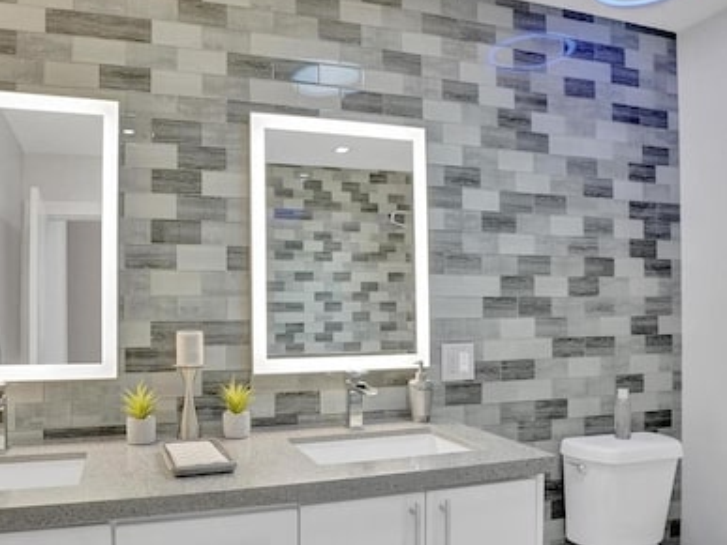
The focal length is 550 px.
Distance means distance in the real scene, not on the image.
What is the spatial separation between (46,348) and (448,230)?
1452 mm

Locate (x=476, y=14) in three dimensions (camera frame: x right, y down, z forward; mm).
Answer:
(408, -974, 2266)

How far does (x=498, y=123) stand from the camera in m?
2.28

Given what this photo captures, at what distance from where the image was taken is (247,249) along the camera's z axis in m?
1.82

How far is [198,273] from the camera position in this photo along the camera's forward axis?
1.75 meters

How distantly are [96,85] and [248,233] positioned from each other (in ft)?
2.16

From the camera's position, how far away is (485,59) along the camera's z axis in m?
2.27

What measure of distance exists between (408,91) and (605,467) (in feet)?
5.10

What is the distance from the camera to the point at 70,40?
1.65 m

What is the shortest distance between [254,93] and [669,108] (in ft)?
6.09

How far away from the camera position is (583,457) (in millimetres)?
2143

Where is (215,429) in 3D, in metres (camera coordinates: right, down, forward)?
(-0.49, 0.51, 1.71)

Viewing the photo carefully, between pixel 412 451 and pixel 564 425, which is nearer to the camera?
pixel 412 451

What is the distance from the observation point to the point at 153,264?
169 cm

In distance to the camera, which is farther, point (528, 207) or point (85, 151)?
point (528, 207)

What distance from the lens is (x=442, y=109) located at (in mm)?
2174

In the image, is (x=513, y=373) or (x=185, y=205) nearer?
(x=185, y=205)

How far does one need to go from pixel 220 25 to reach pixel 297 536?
5.21 feet

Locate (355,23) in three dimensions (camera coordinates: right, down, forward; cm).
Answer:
(-4, -88, 205)

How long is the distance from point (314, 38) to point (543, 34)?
98cm

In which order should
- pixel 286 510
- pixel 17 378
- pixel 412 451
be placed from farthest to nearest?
pixel 412 451
pixel 17 378
pixel 286 510

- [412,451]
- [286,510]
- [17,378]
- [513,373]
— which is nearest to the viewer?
[286,510]

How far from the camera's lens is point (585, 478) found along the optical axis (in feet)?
7.03
